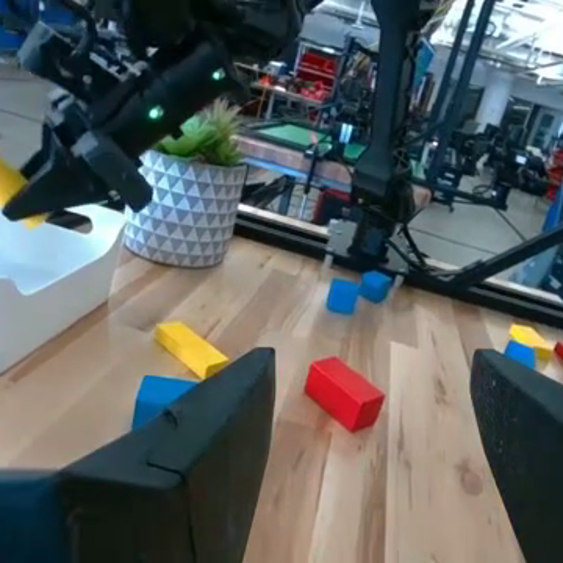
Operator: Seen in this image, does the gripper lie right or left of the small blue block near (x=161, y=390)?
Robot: right
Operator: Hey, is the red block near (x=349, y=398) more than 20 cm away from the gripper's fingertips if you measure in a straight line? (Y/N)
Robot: Y
